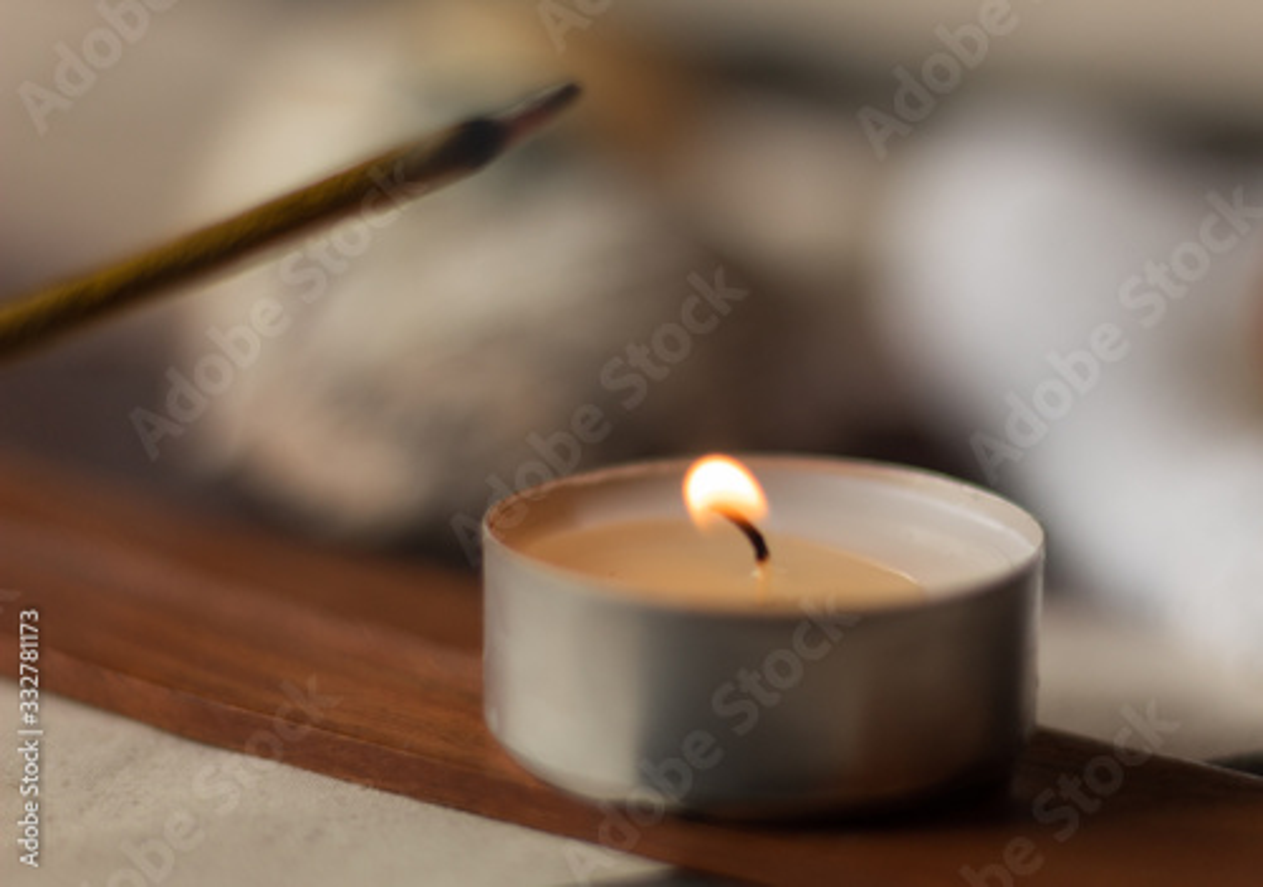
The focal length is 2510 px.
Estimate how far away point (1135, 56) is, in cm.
24.9
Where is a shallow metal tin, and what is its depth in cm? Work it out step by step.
Location: (769, 665)
Endpoints: (486, 665), (1031, 635)
Size in the image = sqrt((1031 - 486)^2 + (665 - 635)^2) = 546 px
True size ≈ 3.7 cm
Distance from the camera = focal length * true size / size in the image = 2510 * 3.7 / 546 = 17.0 cm
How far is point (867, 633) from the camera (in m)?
0.167
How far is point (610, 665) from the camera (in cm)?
17.0
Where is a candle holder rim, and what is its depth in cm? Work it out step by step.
Location: (766, 610)
Endpoints: (483, 534), (1044, 544)
Size in the image = sqrt((1044 - 483)^2 + (544 - 534)^2) = 561 px
True size ≈ 3.8 cm
Distance from the camera = focal length * true size / size in the image = 2510 * 3.8 / 561 = 17.0 cm
